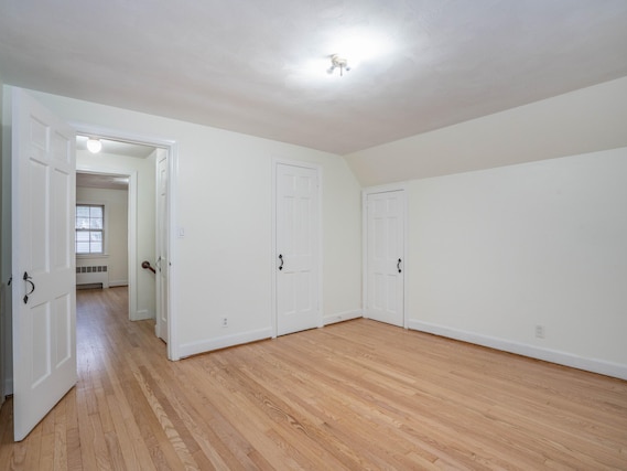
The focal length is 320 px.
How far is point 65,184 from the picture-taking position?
2676 millimetres

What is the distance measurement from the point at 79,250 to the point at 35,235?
283 inches

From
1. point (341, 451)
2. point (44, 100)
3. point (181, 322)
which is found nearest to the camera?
point (341, 451)

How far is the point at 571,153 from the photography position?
3216mm

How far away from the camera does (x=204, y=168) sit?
366 centimetres

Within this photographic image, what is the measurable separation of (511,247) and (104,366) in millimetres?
4583

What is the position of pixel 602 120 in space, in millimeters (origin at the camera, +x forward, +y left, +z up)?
(2800, -2537, 1007)

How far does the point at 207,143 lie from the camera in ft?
12.1

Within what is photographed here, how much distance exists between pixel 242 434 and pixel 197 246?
6.71 feet

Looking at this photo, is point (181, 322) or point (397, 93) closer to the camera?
point (397, 93)

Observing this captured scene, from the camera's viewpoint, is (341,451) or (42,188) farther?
(42,188)

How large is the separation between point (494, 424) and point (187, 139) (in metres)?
3.80

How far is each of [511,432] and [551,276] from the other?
193 centimetres

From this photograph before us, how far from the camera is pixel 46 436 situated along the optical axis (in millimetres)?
2142

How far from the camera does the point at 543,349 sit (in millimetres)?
3405

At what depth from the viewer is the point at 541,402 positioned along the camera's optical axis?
255cm

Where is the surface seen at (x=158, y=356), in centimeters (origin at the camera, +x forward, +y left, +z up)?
(355, 171, -133)

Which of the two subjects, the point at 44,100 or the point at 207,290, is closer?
the point at 44,100

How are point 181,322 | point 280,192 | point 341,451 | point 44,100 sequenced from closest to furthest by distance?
point 341,451, point 44,100, point 181,322, point 280,192

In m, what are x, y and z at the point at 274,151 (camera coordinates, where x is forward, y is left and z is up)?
(4.23, 0.51, 1.10)

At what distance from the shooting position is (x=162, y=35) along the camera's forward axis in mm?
1962

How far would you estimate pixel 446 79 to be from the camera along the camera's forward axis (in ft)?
8.19

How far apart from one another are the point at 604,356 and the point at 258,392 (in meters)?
3.27
